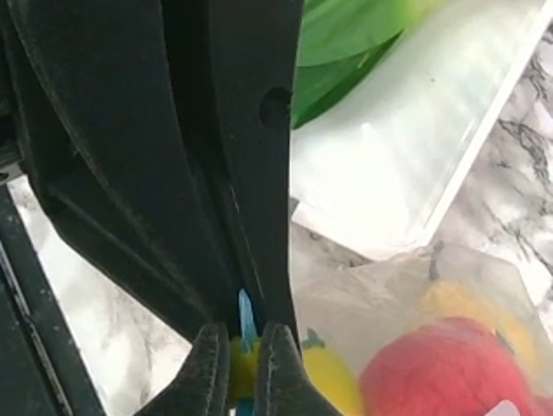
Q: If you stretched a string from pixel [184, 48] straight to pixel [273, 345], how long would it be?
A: about 5.6 cm
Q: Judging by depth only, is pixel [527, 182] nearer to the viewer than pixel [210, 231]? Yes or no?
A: no
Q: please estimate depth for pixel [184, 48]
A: about 12.2 cm
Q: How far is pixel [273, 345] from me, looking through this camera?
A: about 12.6 cm
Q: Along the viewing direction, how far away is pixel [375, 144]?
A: about 42.2 cm
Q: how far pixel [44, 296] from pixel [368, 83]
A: about 25.5 cm
